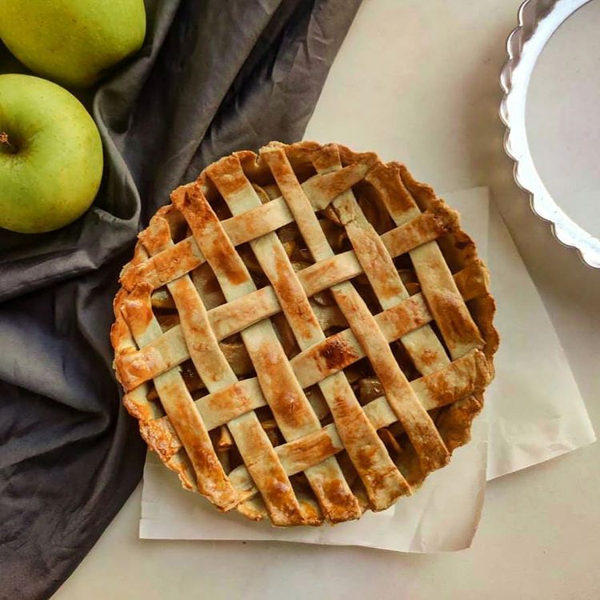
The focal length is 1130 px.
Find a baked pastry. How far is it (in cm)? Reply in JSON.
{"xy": [303, 334], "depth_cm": 63.6}
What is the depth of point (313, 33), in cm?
67.8
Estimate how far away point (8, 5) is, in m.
0.624
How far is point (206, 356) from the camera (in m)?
0.633
